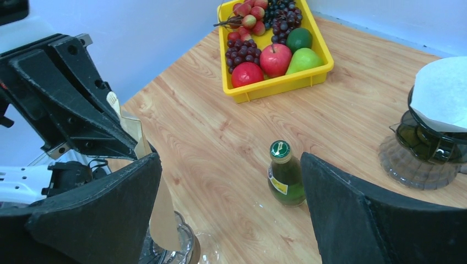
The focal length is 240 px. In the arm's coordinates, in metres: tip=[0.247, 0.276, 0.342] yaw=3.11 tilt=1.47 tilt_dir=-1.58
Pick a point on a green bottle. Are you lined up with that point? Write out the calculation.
Green bottle: at (284, 171)
Where the gripper would land if it went straight down: (279, 241)
Gap right in the picture ~ 0.030 m
Gap up in the picture ~ 0.065 m
Picture right, in the arm's axes = (cos(yaw), sin(yaw)) = (cos(3.11), sin(3.11)) = (-1.000, 0.032)
Picture up, in the arm's axes = (-sin(yaw), cos(yaw)) = (-0.032, -1.000)
Move = gap right * picture right + gap up * picture up = 0.030 * (-1.000, 0.032) + 0.065 * (-0.032, -1.000) = (-0.032, -0.064) m
New position = tip + move = (0.247, 0.276) + (-0.032, -0.064) = (0.215, 0.212) m
Distance to move = sqrt((-0.032)**2 + (-0.064)**2) = 0.072 m
Lined up (within 0.02 m)? 0.072 >= 0.02, so no
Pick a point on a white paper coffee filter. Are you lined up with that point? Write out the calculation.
White paper coffee filter: at (438, 104)
Where the gripper would land if it went straight down: (279, 241)
Gap right in the picture ~ 0.207 m
Gap up in the picture ~ 0.099 m
Picture right, in the arm's axes = (cos(yaw), sin(yaw)) = (cos(3.11), sin(3.11)) = (-1.000, 0.032)
Picture up, in the arm's axes = (-sin(yaw), cos(yaw)) = (-0.032, -1.000)
Move = gap right * picture right + gap up * picture up = 0.207 * (-1.000, 0.032) + 0.099 * (-0.032, -1.000) = (-0.210, -0.092) m
New position = tip + move = (0.247, 0.276) + (-0.210, -0.092) = (0.037, 0.184) m
Distance to move = sqrt((-0.210)**2 + (-0.092)**2) = 0.229 m
Lined up (within 0.02 m)? 0.229 >= 0.02, so no
